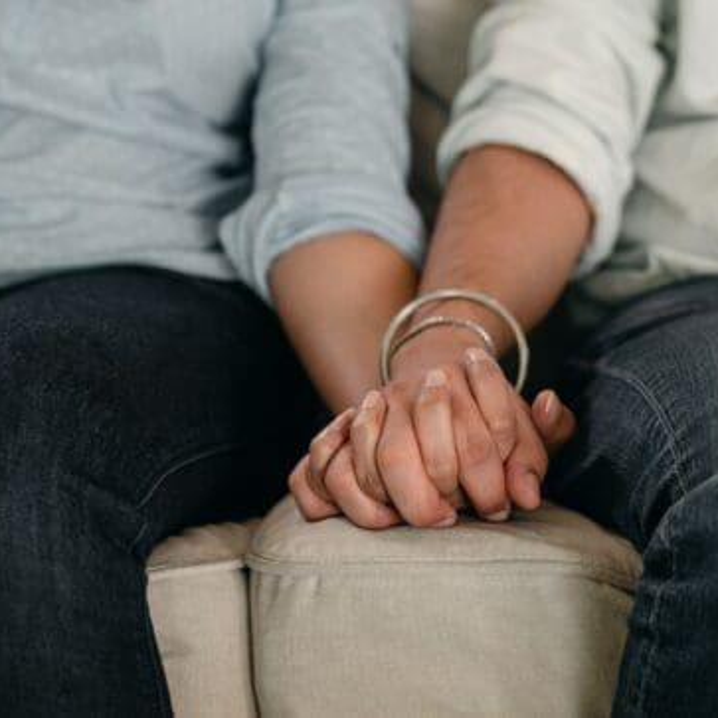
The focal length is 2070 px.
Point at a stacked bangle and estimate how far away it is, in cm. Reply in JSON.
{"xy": [453, 321], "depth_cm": 101.4}
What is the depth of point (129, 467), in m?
0.954
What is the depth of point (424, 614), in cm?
96.0
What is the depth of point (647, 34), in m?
1.163
